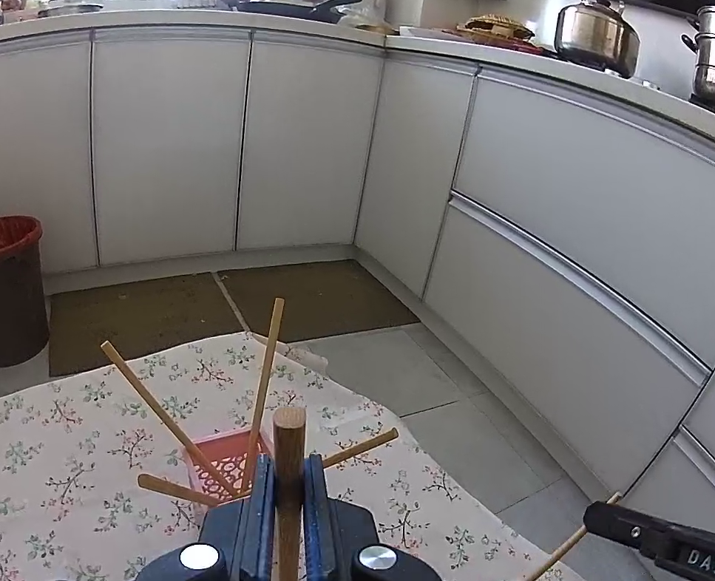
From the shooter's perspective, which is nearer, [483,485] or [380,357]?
[483,485]

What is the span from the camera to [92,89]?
88.4 cm

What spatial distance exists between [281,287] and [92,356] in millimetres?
588

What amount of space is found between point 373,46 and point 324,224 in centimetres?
57.9

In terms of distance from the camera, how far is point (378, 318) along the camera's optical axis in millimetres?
1288

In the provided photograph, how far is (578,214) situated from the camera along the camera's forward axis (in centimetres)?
79.4

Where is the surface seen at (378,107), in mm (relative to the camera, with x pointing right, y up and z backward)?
(75, 553, -1302)

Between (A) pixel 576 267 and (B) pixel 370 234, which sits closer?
(A) pixel 576 267

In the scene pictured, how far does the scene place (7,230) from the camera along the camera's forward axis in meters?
0.855

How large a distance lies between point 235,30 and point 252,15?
5.8 cm

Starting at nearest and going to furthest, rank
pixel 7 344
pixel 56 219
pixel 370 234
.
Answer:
pixel 7 344 < pixel 56 219 < pixel 370 234

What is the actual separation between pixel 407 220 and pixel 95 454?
1.020 m

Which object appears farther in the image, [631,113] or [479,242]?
[479,242]

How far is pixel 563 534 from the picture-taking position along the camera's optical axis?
73.7cm

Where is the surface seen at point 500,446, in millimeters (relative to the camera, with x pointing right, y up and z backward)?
(324, -330, -927)

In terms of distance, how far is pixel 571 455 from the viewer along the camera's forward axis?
33.90 inches

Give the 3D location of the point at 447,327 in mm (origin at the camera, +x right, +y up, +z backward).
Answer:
(242, -93, -1203)

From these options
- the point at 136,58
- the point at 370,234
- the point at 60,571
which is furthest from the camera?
the point at 370,234

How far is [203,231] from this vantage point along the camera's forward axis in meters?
1.239

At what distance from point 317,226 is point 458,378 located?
64.4 cm

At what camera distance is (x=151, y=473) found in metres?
0.415

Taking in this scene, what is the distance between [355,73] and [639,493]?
48.66 inches

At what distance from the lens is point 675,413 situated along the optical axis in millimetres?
626
